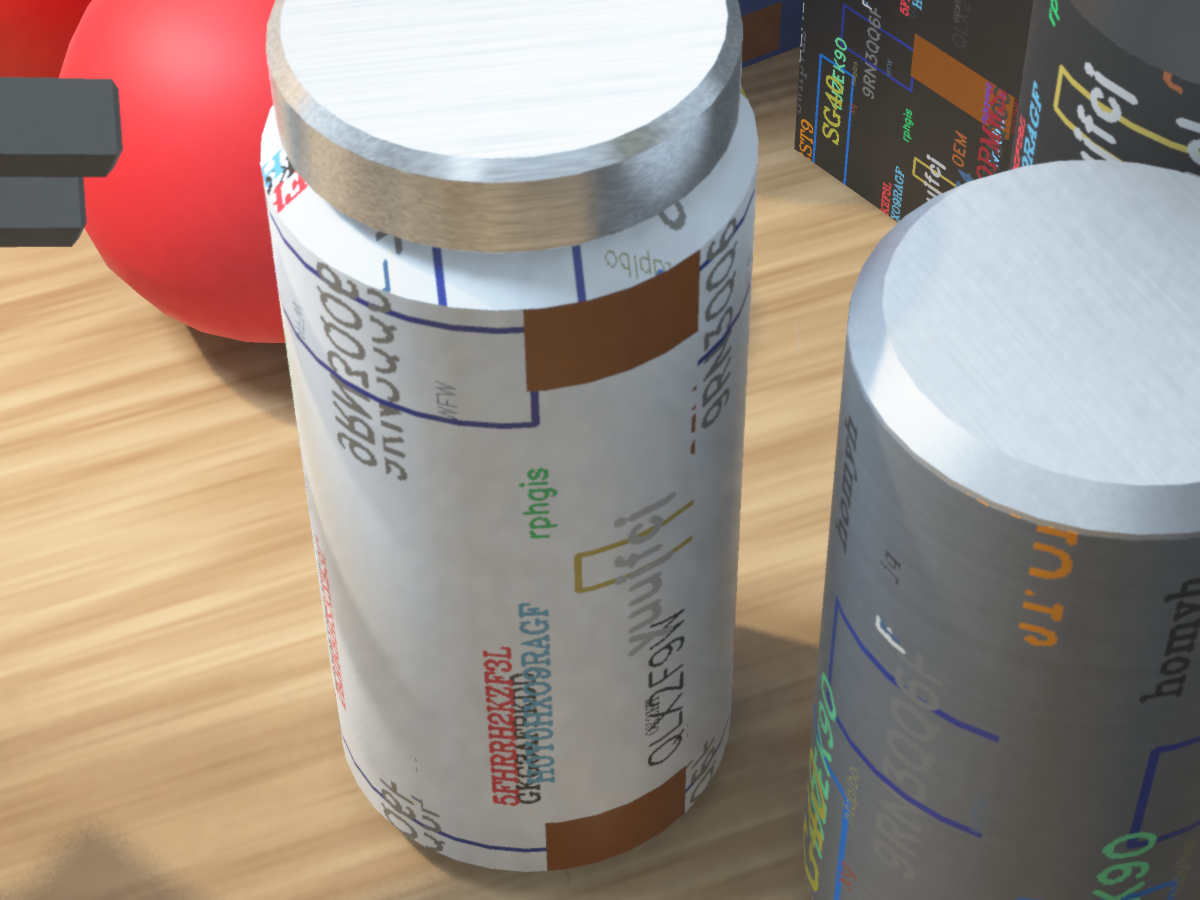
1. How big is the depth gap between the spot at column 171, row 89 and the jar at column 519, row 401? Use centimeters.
11
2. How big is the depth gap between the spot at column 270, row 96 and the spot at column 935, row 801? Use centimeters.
9
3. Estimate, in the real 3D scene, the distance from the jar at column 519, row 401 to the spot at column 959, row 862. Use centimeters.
9
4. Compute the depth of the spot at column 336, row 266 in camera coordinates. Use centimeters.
31
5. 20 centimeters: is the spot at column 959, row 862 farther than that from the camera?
Yes.
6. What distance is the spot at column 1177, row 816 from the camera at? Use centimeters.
33
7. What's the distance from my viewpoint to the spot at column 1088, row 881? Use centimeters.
34
